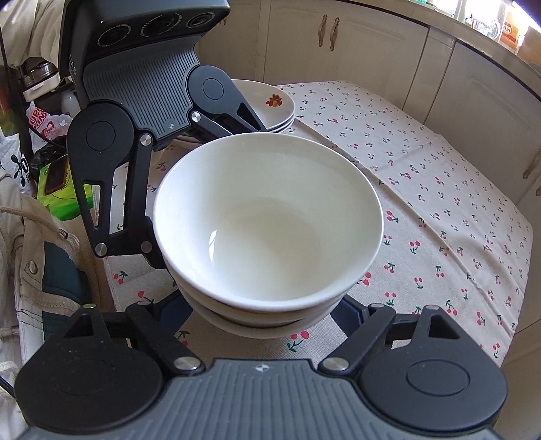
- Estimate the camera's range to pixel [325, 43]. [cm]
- 74.0 centimeters
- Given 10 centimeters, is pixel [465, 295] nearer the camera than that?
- no
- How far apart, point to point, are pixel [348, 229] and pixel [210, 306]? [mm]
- 79 millimeters
